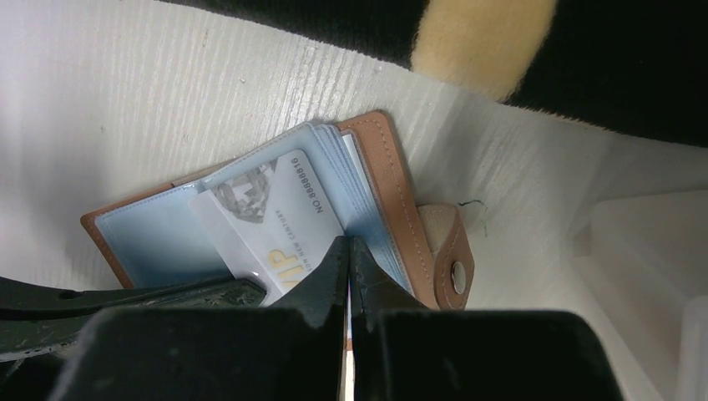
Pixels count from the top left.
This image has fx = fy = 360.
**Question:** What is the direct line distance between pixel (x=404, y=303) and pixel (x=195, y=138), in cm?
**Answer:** about 12.2 centimeters

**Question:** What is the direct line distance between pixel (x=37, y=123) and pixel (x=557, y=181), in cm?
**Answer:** about 23.1 centimeters

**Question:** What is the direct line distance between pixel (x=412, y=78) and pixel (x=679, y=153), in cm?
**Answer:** about 9.2 centimeters

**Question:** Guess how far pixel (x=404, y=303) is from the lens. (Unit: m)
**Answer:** about 0.079 meters

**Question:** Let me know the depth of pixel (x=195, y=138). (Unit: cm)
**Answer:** about 15.6 centimeters

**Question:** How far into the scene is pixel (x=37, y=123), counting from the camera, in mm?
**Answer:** about 172 millimeters

